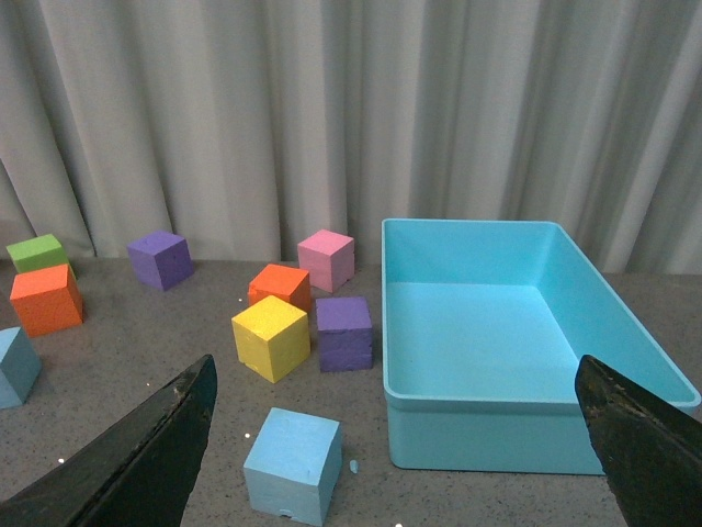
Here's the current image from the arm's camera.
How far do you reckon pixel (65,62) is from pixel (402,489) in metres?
0.624
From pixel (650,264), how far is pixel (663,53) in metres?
0.330
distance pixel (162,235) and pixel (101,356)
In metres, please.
0.208
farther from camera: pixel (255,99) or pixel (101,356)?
pixel (255,99)
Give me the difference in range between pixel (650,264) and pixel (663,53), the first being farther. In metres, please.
0.152
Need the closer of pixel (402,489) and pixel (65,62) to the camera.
pixel (402,489)
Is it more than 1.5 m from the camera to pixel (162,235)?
no
